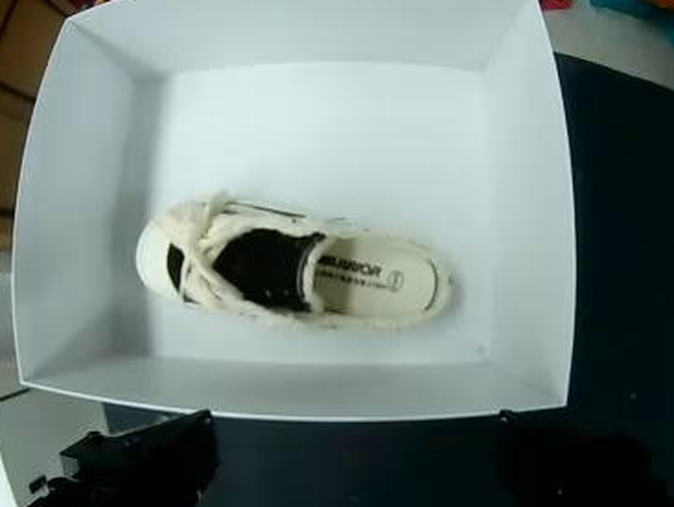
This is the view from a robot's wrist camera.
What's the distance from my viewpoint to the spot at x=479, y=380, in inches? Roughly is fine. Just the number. 10
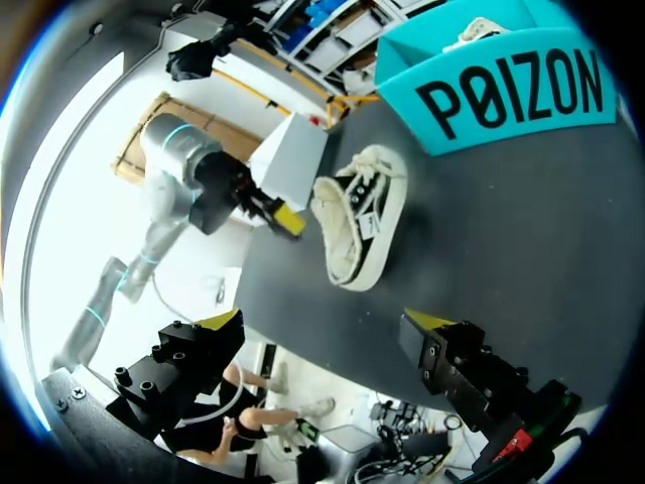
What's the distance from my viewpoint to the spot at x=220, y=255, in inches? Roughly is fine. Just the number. 60
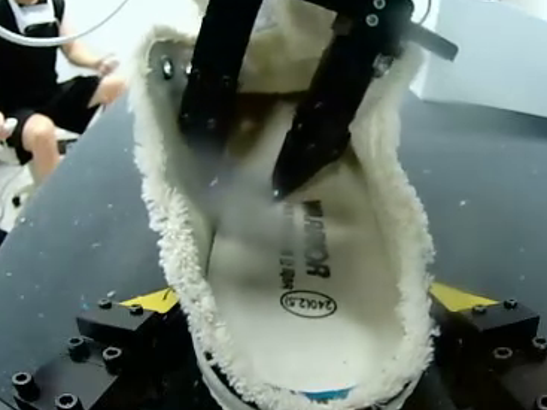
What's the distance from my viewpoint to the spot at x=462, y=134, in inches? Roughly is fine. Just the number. 10
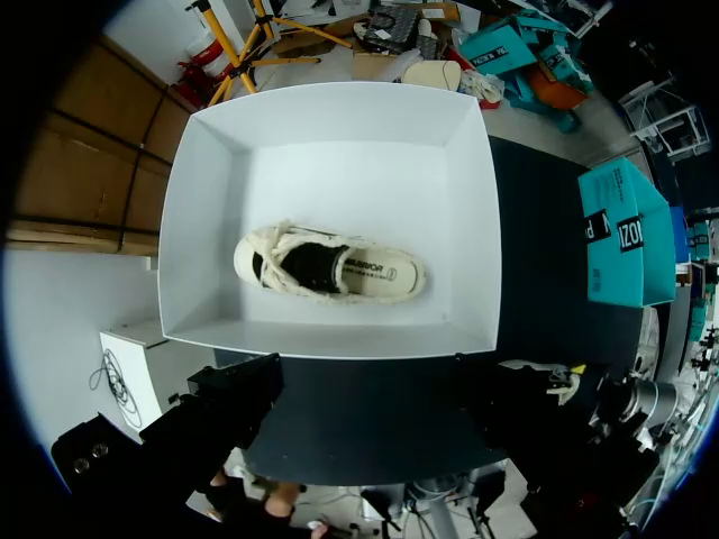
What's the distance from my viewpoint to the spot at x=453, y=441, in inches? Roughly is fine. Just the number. 14
